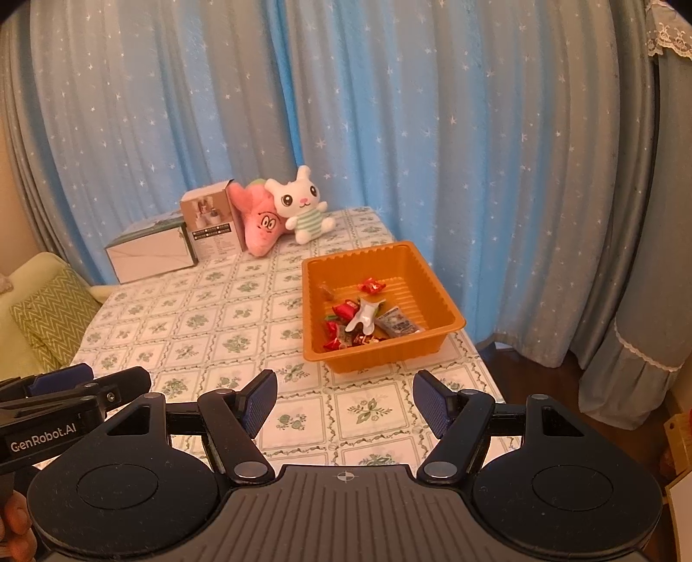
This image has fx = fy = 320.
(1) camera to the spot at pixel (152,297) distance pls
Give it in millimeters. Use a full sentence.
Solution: The estimated depth of the spot at pixel (152,297) from the camera is 700 millimeters.
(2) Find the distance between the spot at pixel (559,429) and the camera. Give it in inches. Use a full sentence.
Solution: Seen from the camera, the spot at pixel (559,429) lies at a depth of 2.7 inches.
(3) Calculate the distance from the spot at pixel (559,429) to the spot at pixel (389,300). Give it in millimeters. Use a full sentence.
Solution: The vector from the spot at pixel (559,429) to the spot at pixel (389,300) has a length of 503 millimeters.
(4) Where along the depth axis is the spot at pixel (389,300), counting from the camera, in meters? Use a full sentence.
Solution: The distance from the camera to the spot at pixel (389,300) is 0.570 meters.
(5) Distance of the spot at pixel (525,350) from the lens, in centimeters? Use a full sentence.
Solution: The camera sees the spot at pixel (525,350) at a depth of 126.8 centimeters.
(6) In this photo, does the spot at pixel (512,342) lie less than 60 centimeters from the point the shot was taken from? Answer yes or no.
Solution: No
